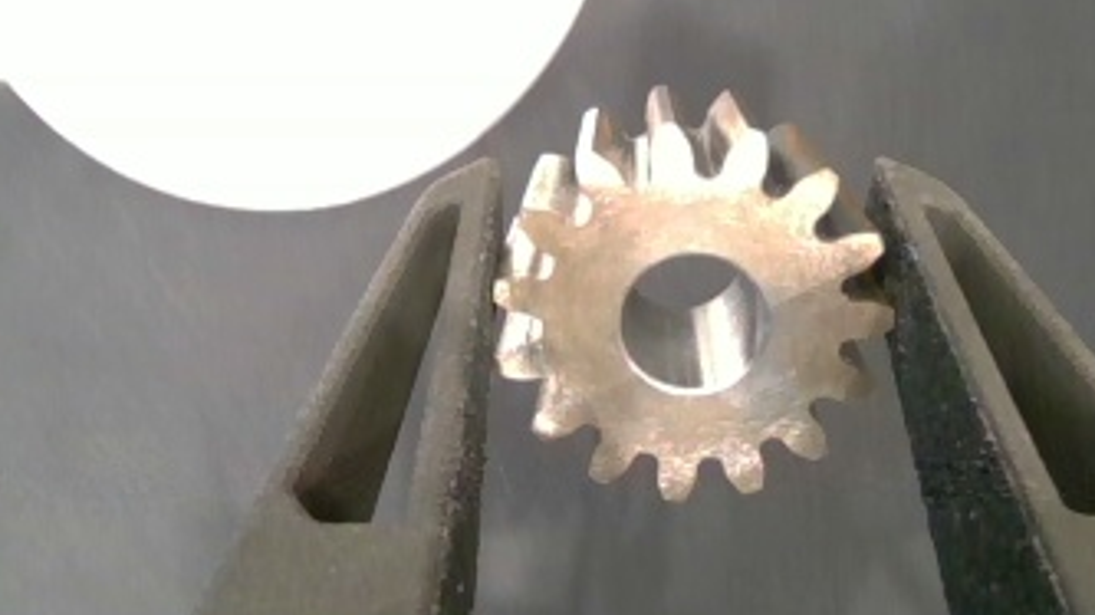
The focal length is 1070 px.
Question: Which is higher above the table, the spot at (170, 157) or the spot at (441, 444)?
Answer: The spot at (441, 444) is higher.

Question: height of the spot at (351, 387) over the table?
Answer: Its height is 5.1 inches.

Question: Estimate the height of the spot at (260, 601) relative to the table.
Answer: Its height is 5.9 inches.

